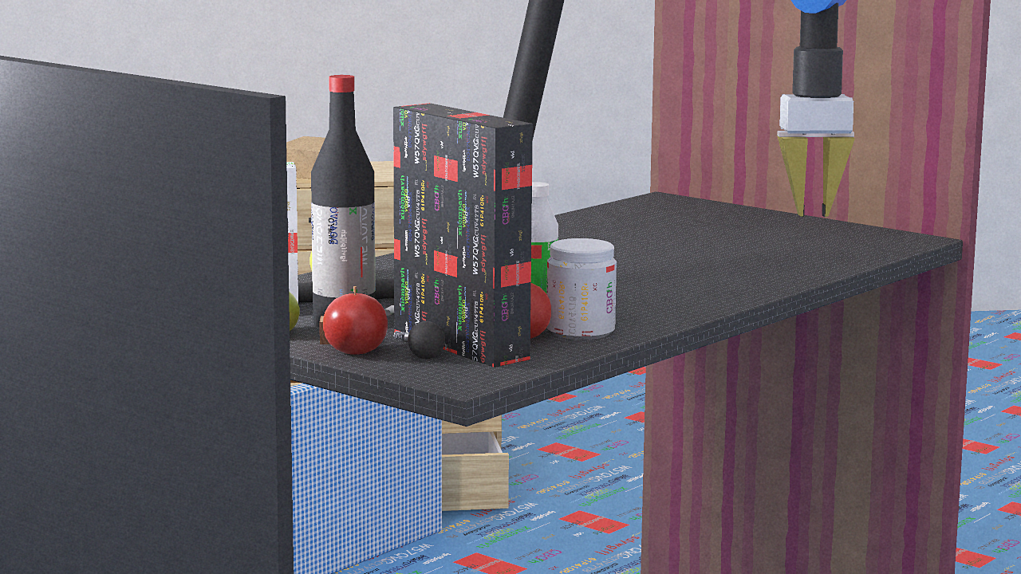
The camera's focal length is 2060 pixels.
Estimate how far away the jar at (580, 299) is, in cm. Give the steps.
Real size ≈ 12.0 cm
Edges: (580, 339), (582, 238)
Size in pixels = √((582 - 580)² + (339 - 238)²) = 101 px
Distance = focal length × real size / size in pixels = 2060 × 12.0 / 101 = 244.8 cm
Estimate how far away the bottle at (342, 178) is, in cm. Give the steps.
Real size ≈ 26.1 cm
Edges: (342, 75), (343, 294)
Size in pixels = √((343 - 342)² + (294 - 75)²) = 219 px
Distance = focal length × real size / size in pixels = 2060 × 26.1 / 219 = 245.5 cm
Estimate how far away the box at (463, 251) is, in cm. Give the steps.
Real size ≈ 28.0 cm
Edges: (463, 110), (463, 355)
Size in pixels = 355 - 110 = 245 px
Distance = focal length × real size / size in pixels = 2060 × 28.0 / 245 = 235.4 cm
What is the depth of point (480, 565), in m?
4.084
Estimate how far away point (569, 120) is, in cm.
583.2
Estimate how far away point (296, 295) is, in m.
2.526
